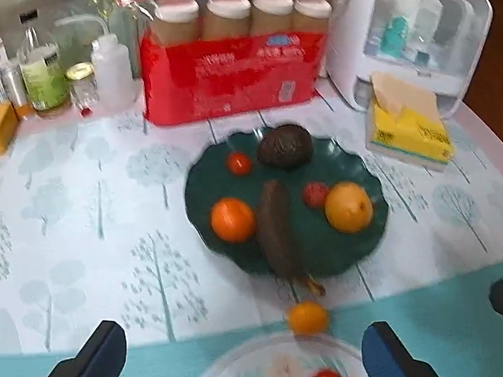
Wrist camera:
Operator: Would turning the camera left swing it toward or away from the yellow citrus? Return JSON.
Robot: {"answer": "away from"}
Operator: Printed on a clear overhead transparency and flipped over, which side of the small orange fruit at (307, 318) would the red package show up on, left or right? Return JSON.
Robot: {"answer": "right"}
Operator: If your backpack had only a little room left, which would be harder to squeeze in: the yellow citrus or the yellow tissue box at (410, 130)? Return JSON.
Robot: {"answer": "the yellow tissue box"}
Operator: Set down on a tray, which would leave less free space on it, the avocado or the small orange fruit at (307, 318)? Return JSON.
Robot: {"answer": "the avocado"}
